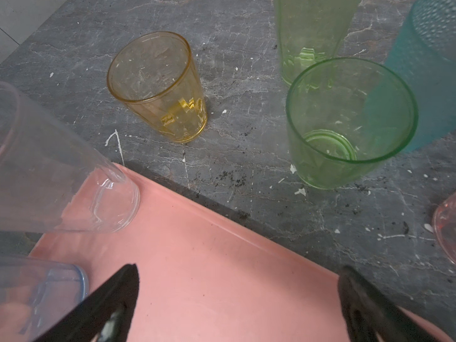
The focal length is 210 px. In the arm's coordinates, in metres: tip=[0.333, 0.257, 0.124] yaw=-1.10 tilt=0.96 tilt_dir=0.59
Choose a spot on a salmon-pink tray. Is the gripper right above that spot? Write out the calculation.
Salmon-pink tray: at (226, 286)
Going straight down, the gripper lands at: (254, 272)
Gap right in the picture ≈ -0.026 m
Gap up in the picture ≈ -0.011 m
Picture right, in the arm's axes = (cos(yaw), sin(yaw)) = (cos(-1.10), sin(-1.10)) = (0.454, -0.891)
Picture up, in the arm's axes = (-sin(yaw), cos(yaw)) = (0.891, 0.454)
Move = gap right × picture right + gap up × picture up = -0.026 × (0.454, -0.891) + (-0.011) × (0.891, 0.454) = (-0.022, 0.018) m
New position = tip + move = (0.333, 0.257) + (-0.022, 0.018) = (0.311, 0.275) m
Distance to move = √((-0.022)² + 0.018²) = 0.028 m
Lined up (within 0.02 m)? 0.028 ≥ 0.02, so no
